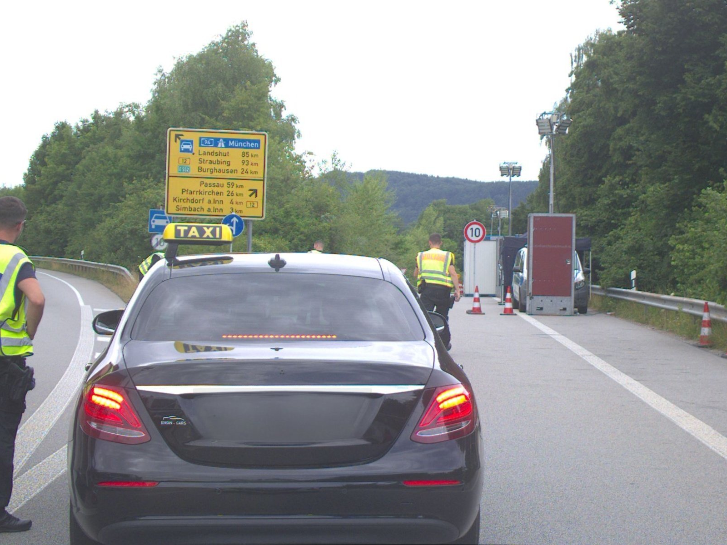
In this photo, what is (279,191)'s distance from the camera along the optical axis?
52132 millimetres

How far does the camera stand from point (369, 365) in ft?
20.4

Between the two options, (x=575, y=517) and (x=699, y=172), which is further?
(x=699, y=172)

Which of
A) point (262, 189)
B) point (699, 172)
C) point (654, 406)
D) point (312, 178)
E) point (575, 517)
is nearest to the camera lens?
point (575, 517)

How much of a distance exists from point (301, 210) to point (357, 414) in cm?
5467

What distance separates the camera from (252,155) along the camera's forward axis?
51.9m

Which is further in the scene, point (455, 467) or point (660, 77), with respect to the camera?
point (660, 77)

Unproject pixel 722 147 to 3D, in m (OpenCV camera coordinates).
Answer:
(9.54, -3.30, 41.21)

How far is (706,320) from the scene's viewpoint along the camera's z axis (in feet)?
97.3

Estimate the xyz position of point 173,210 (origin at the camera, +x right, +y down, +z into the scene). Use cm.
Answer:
(-687, -223, 5647)

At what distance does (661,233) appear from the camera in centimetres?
5028

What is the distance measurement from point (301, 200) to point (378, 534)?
55863 millimetres

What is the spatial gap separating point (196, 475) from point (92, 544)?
4.28 feet

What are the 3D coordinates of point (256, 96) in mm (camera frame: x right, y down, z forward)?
(-5475, -8944, 79744)

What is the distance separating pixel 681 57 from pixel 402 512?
3741 centimetres

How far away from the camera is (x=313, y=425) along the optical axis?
6286 mm

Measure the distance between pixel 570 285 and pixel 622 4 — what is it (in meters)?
8.46

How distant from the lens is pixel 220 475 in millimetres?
6074

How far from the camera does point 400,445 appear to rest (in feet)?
20.4

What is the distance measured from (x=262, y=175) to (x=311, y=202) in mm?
9435

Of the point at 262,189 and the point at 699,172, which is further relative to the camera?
the point at 262,189

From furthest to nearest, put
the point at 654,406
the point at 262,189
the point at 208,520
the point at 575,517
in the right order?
the point at 262,189 > the point at 654,406 > the point at 575,517 > the point at 208,520

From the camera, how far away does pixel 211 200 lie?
5180 centimetres
